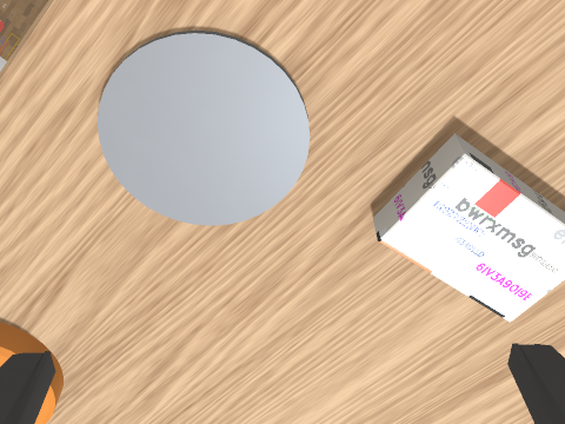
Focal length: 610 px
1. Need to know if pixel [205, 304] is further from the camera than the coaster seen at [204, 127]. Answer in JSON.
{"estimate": true}
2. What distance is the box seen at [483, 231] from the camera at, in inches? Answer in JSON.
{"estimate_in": 11.5}
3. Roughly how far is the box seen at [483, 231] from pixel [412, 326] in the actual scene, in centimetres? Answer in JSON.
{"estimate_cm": 8.9}
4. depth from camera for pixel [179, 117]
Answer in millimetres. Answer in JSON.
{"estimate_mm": 281}
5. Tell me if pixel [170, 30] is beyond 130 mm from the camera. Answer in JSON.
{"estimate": true}
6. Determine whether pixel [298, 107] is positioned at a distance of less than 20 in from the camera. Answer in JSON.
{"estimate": true}
